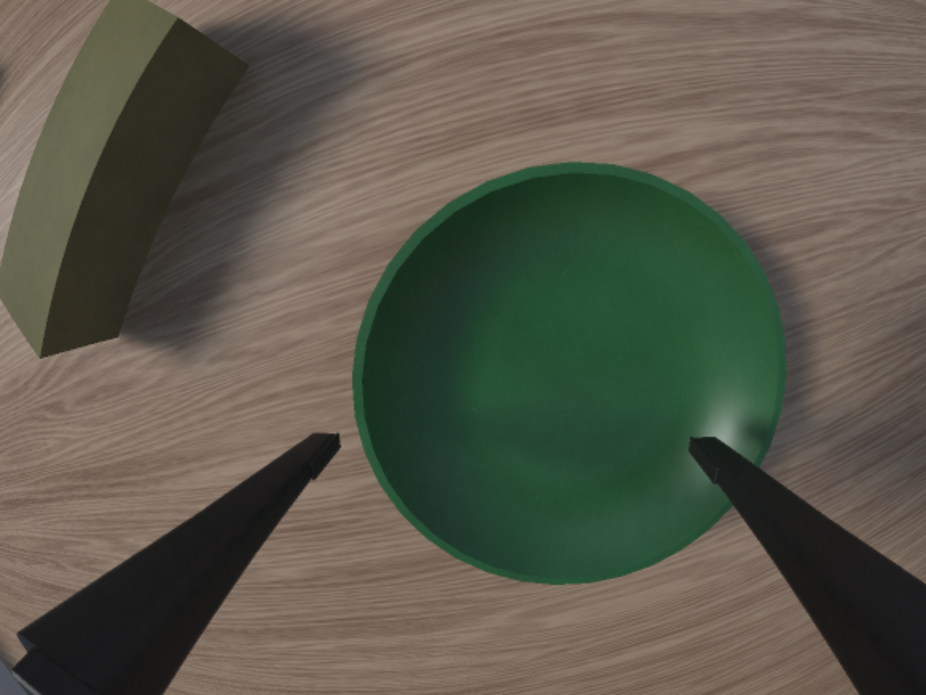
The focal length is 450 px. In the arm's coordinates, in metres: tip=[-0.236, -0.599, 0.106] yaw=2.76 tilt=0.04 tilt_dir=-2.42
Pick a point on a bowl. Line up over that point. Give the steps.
Bowl: pixel (566, 372)
Going straight down, the gripper lands at: (512, 404)
Gap right in the picture ~ 0.017 m
Gap up in the picture ~ 0.010 m
Picture right, in the arm's axes = (cos(yaw), sin(yaw)) = (cos(2.76), sin(2.76)) = (-0.928, 0.372)
Picture up, in the arm's axes = (-sin(yaw), cos(yaw)) = (-0.372, -0.928)
Move = gap right * picture right + gap up * picture up = 0.017 * (-0.928, 0.372) + 0.010 * (-0.372, -0.928) = (-0.019, -0.003) m
New position = tip + move = (-0.236, -0.599) + (-0.019, -0.003) = (-0.255, -0.602) m
Length of the move = sqrt((-0.019)**2 + (-0.003)**2) = 0.019 m
Lined up before the move (within 0.02 m)? 0.019 < 0.02, so yes
